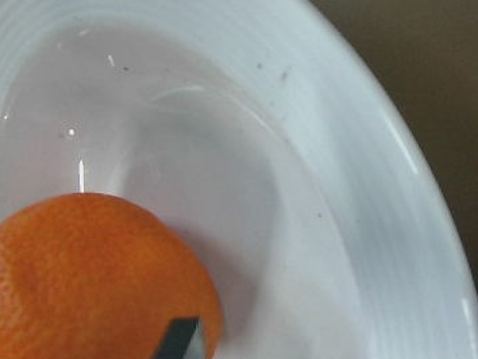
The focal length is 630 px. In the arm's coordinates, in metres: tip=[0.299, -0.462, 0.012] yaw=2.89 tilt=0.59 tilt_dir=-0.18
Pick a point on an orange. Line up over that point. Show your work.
Orange: at (78, 312)
Where the gripper would land: (369, 335)
Offset right in the image ≈ -0.067 m
Offset up in the image ≈ 0.004 m
Image right, in the arm's axes = (cos(yaw), sin(yaw)) = (cos(2.89), sin(2.89)) = (-0.969, 0.249)
Image up, in the arm's axes = (-sin(yaw), cos(yaw)) = (-0.249, -0.969)
Move = offset right × image right + offset up × image up = -0.067 × (-0.969, 0.249) + 0.004 × (-0.249, -0.969) = (0.064, -0.021) m
Goal = tip + move = (0.299, -0.462) + (0.064, -0.021) = (0.363, -0.483) m
Distance to move = √(0.064² + (-0.021)²) = 0.067 m
Lined up before the move (within 0.02 m)? 0.067 ≥ 0.02, so no
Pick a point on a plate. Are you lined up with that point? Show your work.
Plate: at (334, 136)
Where the gripper would land: (369, 335)
Offset right in the image ≈ 0.001 m
Offset up in the image ≈ 0.055 m
Image right, in the arm's axes = (cos(yaw), sin(yaw)) = (cos(2.89), sin(2.89)) = (-0.969, 0.249)
Image up, in the arm's axes = (-sin(yaw), cos(yaw)) = (-0.249, -0.969)
Move = offset right × image right + offset up × image up = 0.001 × (-0.969, 0.249) + 0.055 × (-0.249, -0.969) = (-0.015, -0.053) m
Goal = tip + move = (0.299, -0.462) + (-0.015, -0.053) = (0.284, -0.515) m
Distance to move = √((-0.015)² + (-0.053)²) = 0.055 m
Lined up (within 0.02 m)? 0.055 ≥ 0.02, so no
